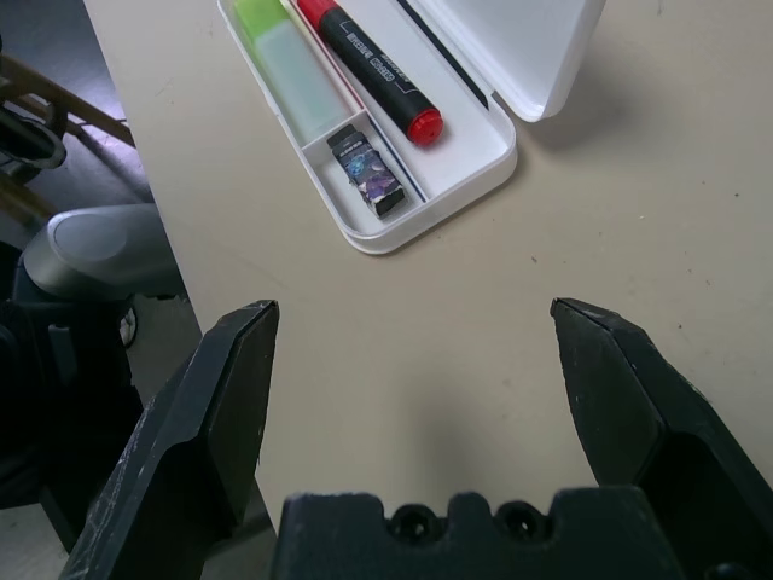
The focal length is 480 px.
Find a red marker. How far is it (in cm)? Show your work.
Location: (406, 105)
Edge pixels: (357, 79), (384, 55)
Size in pixels = sqrt((384 - 357)^2 + (79 - 55)^2) = 36 px
Actual size ≈ 1.7 cm
Distance from the camera = focal length * actual size / size in pixels = 480 * 1.7 / 36 = 22.7 cm
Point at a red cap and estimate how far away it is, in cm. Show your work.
Location: (425, 129)
Edge pixels: (413, 141), (440, 114)
Size in pixels = sqrt((440 - 413)^2 + (141 - 114)^2) = 38 px
Actual size ≈ 1.6 cm
Distance from the camera = focal length * actual size / size in pixels = 480 * 1.6 / 38 = 20.2 cm
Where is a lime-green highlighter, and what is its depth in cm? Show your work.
Location: (309, 102)
Edge pixels: (265, 76), (311, 51)
Size in pixels = sqrt((311 - 265)^2 + (76 - 51)^2) = 52 px
Actual size ≈ 2.8 cm
Distance from the camera = focal length * actual size / size in pixels = 480 * 2.8 / 52 = 25.8 cm
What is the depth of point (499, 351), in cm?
18.3
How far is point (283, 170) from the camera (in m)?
0.241
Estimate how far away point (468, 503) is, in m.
0.063
